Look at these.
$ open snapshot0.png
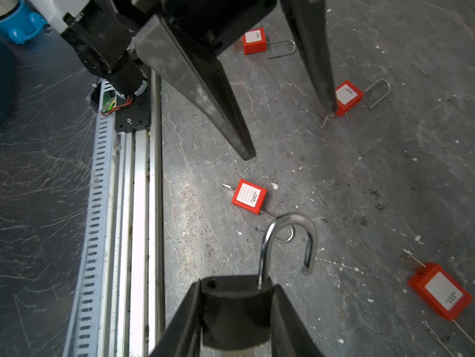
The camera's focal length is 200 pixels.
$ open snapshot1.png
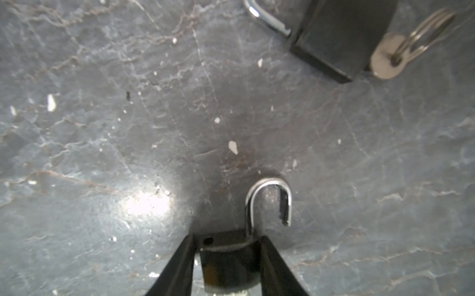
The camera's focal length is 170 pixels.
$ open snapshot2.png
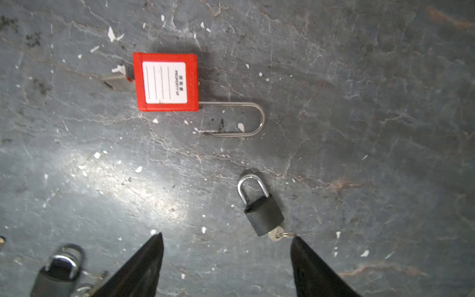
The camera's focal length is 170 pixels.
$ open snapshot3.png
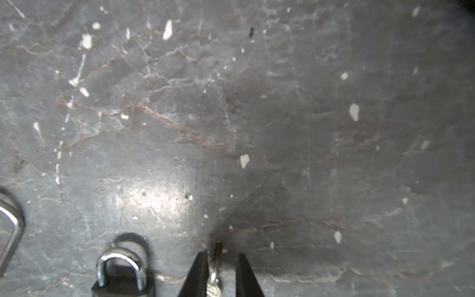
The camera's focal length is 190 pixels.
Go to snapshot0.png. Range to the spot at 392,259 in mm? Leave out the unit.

276

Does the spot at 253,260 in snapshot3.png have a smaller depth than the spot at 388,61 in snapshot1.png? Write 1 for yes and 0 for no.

0

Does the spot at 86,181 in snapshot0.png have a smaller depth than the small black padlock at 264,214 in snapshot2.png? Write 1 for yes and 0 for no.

0

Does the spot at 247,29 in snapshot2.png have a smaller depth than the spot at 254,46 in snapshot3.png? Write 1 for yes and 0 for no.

0

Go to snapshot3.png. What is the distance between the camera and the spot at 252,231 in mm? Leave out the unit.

98

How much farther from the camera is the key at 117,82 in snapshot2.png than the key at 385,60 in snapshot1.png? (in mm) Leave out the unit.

58

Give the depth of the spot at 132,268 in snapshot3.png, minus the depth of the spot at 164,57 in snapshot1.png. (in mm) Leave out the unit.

29

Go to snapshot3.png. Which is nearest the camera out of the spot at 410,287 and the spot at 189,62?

spot at 189,62

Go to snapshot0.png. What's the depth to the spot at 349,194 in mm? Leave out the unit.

308

